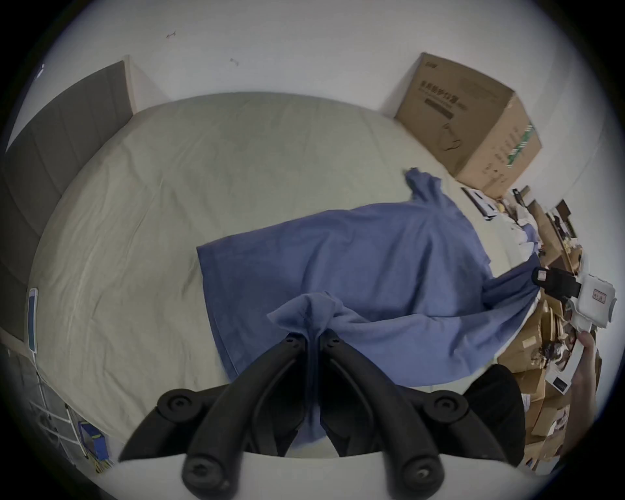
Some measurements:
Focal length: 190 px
depth from camera for pixel (210, 107)
Answer in inches. Pixel (210, 107) lies at roughly 18.7 in from the camera.
Which has the larger distance to the camera, pixel (169, 178) or pixel (255, 284)? As for pixel (169, 178) and pixel (255, 284), the farther away is pixel (169, 178).
I want to know how far pixel (166, 211) is from the camera. Answer in inches. Pixel (166, 211) has a depth from the camera of 9.1 in.
Is pixel (330, 222) out past 5 in from the camera? Yes or no? yes
Find the depth of pixel (158, 225). Answer in inches. In this image, the depth of pixel (158, 225) is roughly 8.5 in.
What is the true 3D distance from pixel (166, 211) to pixel (169, 178)? Answer in inches. The distance separating pixel (166, 211) and pixel (169, 178) is roughly 3.6 in.
